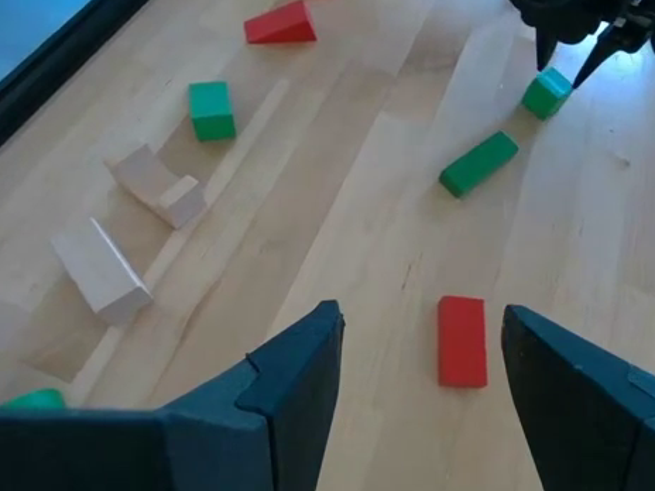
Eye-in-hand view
How much jaw opening does the green cube @ 211,99 require?

around 3.0 cm

I need the width of the red block @ 460,311.

around 3.2 cm

how long the red block @ 460,311 in real life

around 6.2 cm

Estimate the physical length of the wood block @ 98,267 from the picture.

around 6.8 cm

In this picture, how far from the camera is the green cube @ 211,99?

around 36.9 cm

